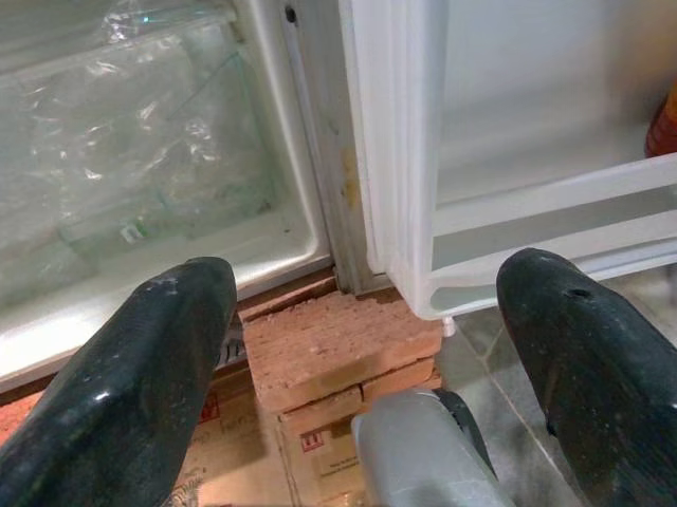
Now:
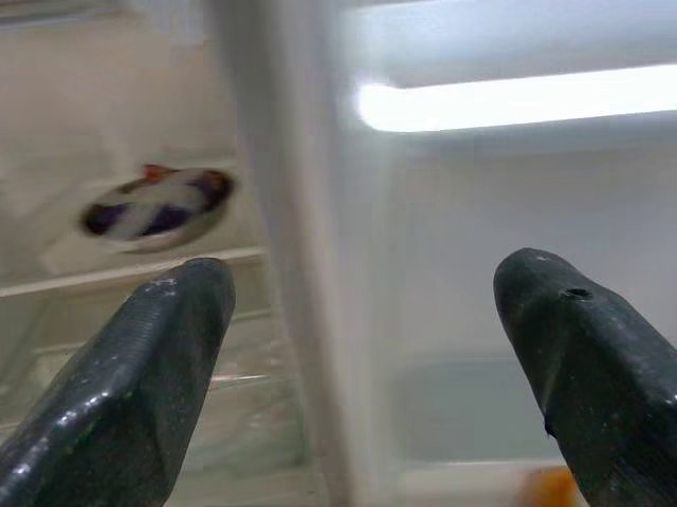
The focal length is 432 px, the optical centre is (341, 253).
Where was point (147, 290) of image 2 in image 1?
on the gripper
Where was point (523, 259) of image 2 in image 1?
on the gripper
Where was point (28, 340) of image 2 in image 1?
out of view
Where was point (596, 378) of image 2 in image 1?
on the gripper
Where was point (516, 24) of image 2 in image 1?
out of view
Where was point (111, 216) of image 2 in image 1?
out of view
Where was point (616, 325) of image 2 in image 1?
on the gripper
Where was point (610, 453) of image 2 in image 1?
on the gripper
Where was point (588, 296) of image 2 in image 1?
on the gripper
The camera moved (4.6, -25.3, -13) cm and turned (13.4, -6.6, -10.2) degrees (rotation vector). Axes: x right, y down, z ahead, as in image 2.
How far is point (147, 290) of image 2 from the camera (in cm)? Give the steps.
Same point in image 1: it moves with the camera, so can't triangulate
Estimated depth ≈ 7.5 cm
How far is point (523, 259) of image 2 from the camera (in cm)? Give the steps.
Same point in image 1: it moves with the camera, so can't triangulate
Estimated depth ≈ 9.4 cm
